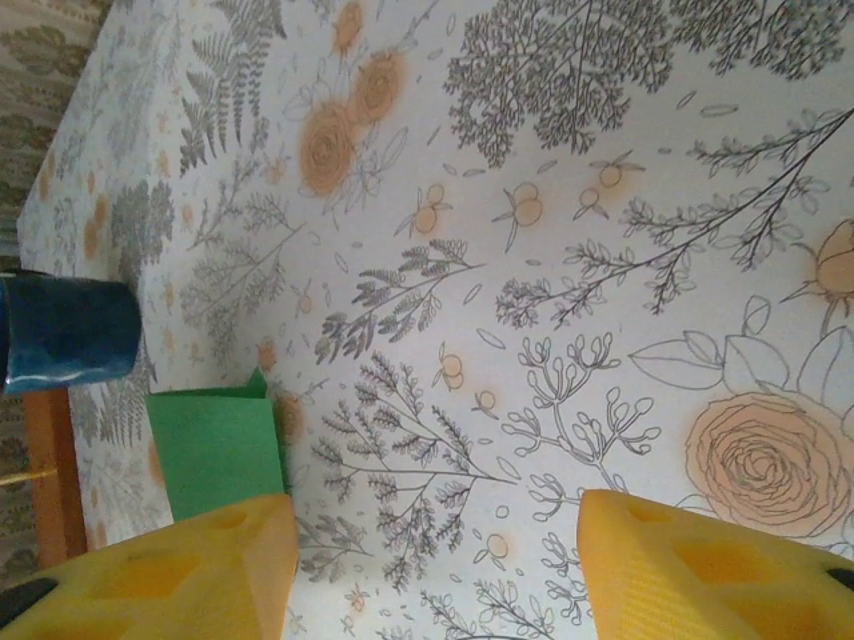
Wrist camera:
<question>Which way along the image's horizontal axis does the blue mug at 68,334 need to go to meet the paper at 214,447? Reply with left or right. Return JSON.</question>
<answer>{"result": "right"}</answer>
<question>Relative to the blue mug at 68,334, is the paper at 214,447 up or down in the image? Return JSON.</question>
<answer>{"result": "down"}</answer>
